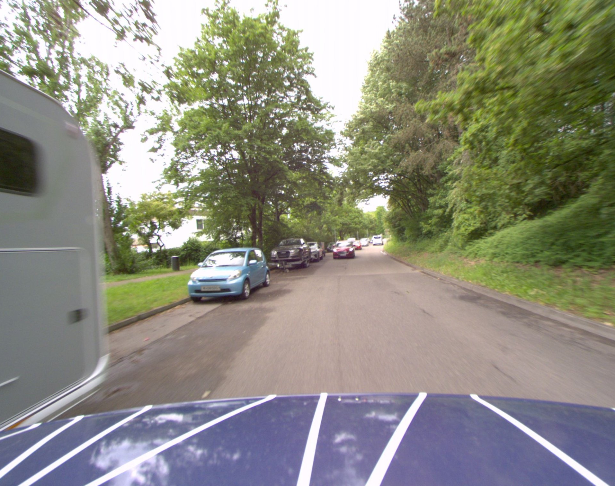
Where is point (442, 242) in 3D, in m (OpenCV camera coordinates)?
(7.50, -0.01, 15.79)

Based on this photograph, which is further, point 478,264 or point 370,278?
point 370,278

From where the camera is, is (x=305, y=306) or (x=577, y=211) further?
(x=577, y=211)

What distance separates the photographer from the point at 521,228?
32.4 ft

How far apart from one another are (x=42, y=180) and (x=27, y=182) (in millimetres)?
513

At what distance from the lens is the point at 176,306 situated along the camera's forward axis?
8497 mm

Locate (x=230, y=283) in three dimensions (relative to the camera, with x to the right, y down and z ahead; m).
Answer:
(-2.16, 1.14, 8.42)

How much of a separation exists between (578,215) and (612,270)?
3.04 m

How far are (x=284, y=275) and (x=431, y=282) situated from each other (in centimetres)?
755

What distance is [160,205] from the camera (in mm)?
26090

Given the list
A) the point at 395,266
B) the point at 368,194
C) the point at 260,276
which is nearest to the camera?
the point at 260,276

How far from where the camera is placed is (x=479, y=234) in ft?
39.8

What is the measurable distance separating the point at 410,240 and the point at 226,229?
49.3 feet

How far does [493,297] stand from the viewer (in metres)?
7.19

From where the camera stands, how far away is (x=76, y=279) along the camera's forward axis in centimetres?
262

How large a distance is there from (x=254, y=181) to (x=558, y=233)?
44.8ft

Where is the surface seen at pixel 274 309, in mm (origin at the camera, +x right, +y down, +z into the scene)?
(-843, 1727, 7657)

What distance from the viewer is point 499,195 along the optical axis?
308 inches

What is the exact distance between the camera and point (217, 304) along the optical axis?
885 centimetres

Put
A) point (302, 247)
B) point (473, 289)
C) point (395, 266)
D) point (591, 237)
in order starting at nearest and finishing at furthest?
point (591, 237)
point (473, 289)
point (395, 266)
point (302, 247)

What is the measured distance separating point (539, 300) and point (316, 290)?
6342 millimetres

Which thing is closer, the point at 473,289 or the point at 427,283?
the point at 473,289

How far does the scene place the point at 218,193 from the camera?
45.0 ft
